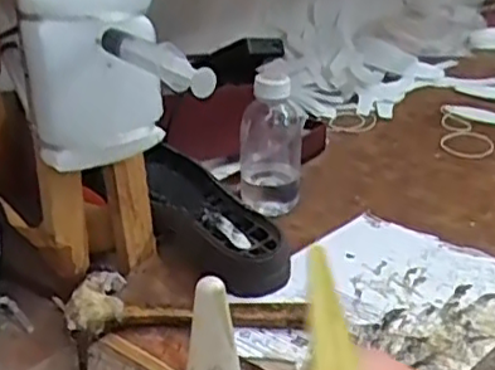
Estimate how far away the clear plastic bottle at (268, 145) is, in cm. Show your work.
Edges: (276, 73), (266, 216)
Actual size ≈ 16.6 cm
Apparent size = √((276 − 266)² + (216 − 73)²) = 143 px
Focal length ≈ 750 px
Depth = focal length × actual size / apparent size = 750 × 16.6 / 143 = 87.1 cm
